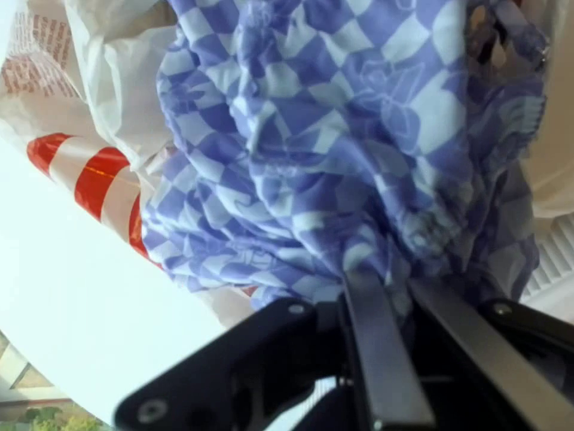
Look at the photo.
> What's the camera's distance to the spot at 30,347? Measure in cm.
Maybe 60.1 cm.
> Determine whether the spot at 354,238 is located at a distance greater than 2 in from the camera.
Yes
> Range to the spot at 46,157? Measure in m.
Somewhere near 0.341 m.
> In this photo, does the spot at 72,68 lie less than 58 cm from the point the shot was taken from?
Yes
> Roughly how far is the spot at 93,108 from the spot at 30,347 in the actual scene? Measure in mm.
roughly 472 mm
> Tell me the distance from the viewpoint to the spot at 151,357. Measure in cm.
Depth: 58.0 cm.
